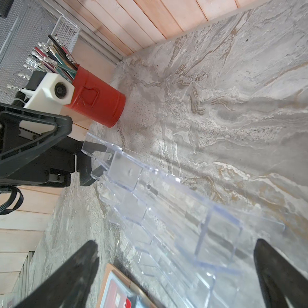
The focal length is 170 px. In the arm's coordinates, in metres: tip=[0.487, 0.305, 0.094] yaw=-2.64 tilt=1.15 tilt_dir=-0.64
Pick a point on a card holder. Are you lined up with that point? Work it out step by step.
Card holder: at (156, 193)
Where the gripper would land if it went straight down: (240, 253)
Gap right in the picture ≈ -0.107 m
Gap up in the picture ≈ 0.068 m
Picture right, in the arm's axes = (cos(yaw), sin(yaw)) = (cos(-2.64), sin(-2.64)) = (-0.877, -0.481)
Picture up, in the arm's axes = (-sin(yaw), cos(yaw)) = (0.481, -0.877)
Move = gap right × picture right + gap up × picture up = -0.107 × (-0.877, -0.481) + 0.068 × (0.481, -0.877) = (0.127, -0.008) m
Target = tip + move = (0.487, 0.305) + (0.127, -0.008) = (0.614, 0.297) m
Length of the move = √(0.127² + (-0.008)²) = 0.127 m
Lined up (within 0.02 m)? 0.127 ≥ 0.02, so no
